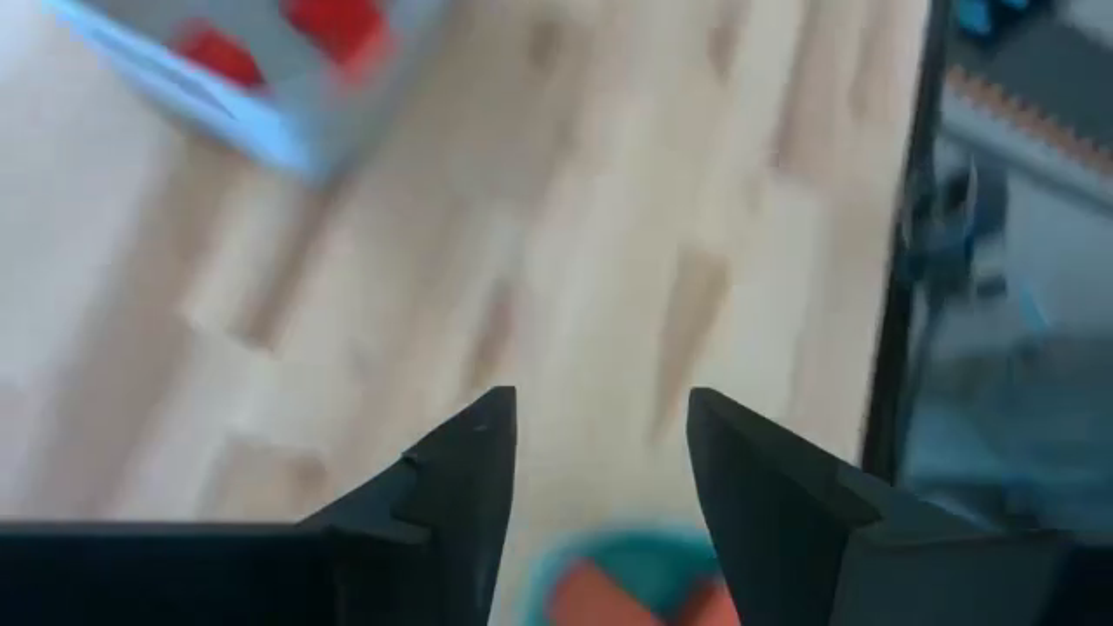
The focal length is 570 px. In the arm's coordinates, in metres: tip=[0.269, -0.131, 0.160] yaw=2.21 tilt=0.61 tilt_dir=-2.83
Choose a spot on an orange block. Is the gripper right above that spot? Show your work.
Orange block: at (588, 600)
Where the gripper would land: (502, 437)
Offset right in the picture ≈ 0.043 m
Offset up in the picture ≈ -0.078 m
Picture right, in the arm's axes = (cos(yaw), sin(yaw)) = (cos(2.21), sin(2.21)) = (-0.597, 0.803)
Picture up, in the arm's axes = (-sin(yaw), cos(yaw)) = (-0.803, -0.597)
Move = offset right * picture right + offset up * picture up = 0.043 * (-0.597, 0.803) + (-0.078) * (-0.803, -0.597) = (0.037, 0.081) m
Target = tip + move = (0.269, -0.131) + (0.037, 0.081) = (0.306, -0.050) m
Distance to move = sqrt(0.037^2 + 0.081^2) = 0.089 m
Lined up (within 0.02 m)? 0.089 >= 0.02, so no
